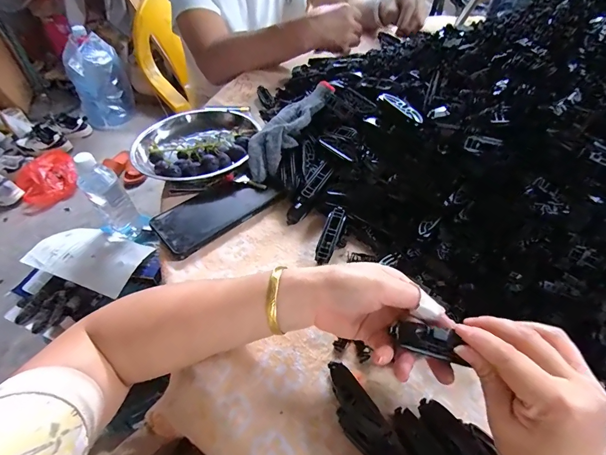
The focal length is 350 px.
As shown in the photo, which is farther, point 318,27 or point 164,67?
point 164,67

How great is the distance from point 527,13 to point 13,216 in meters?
2.072

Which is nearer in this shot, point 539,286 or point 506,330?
point 506,330

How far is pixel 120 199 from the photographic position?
0.721m

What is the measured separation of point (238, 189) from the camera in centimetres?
47.7

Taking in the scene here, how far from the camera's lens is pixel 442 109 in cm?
37.6

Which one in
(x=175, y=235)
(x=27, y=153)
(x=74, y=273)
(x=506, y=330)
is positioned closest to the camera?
(x=506, y=330)

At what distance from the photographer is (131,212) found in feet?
2.504

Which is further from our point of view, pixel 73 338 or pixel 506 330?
pixel 73 338

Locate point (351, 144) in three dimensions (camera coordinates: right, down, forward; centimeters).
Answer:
(6.1, -10.5, 44.5)

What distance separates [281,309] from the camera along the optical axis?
11.29 inches

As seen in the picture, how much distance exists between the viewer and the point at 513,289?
32.1cm

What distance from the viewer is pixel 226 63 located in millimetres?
760

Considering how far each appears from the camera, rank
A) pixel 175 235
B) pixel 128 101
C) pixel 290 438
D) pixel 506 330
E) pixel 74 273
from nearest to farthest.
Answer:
pixel 506 330 < pixel 290 438 < pixel 175 235 < pixel 74 273 < pixel 128 101

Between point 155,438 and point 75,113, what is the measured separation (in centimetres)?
223.5

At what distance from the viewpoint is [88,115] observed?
2127 millimetres

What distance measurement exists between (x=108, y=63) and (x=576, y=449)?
2.456m

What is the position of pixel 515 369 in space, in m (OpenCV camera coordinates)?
(0.131, 0.087, 0.217)

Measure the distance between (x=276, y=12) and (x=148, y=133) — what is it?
2.255 ft

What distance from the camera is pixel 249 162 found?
0.477 metres

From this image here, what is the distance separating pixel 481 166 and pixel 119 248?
2.182ft

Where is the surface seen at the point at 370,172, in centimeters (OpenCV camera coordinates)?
(8.1, -6.5, 42.4)
